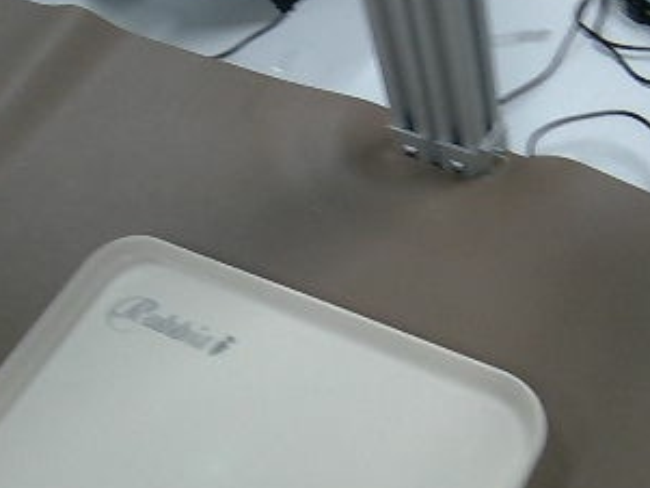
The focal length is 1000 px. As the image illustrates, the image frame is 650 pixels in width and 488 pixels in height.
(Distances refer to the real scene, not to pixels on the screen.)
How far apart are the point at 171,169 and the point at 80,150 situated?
80 mm

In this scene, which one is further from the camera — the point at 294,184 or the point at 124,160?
the point at 124,160

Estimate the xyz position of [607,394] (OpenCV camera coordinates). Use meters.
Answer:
(0.144, 0.077, 0.506)

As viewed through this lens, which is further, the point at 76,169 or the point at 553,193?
the point at 76,169

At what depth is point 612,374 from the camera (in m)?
0.51

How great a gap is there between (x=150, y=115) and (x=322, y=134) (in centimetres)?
13.7

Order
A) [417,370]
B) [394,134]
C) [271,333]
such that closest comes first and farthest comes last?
[417,370]
[271,333]
[394,134]

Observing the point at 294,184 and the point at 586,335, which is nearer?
the point at 586,335

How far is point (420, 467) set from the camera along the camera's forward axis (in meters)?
0.50

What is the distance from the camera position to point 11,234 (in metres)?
0.68

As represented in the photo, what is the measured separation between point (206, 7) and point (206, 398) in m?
0.51

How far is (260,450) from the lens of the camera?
530 mm

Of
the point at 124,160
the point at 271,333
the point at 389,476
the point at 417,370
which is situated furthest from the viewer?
the point at 124,160

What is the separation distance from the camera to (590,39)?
81.7cm

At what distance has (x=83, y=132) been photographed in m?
0.73

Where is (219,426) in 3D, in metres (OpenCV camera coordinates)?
(-0.058, 0.101, 0.546)

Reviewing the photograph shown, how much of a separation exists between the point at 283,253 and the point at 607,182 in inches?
7.75

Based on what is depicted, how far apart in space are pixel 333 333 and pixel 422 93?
0.483 ft

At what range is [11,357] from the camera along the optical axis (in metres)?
0.60

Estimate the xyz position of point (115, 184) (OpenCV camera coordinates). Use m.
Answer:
(-0.144, -0.040, 0.688)

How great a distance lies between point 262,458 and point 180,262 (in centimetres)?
15.3

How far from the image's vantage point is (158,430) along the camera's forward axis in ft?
1.81

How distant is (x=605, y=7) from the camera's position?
0.83 metres
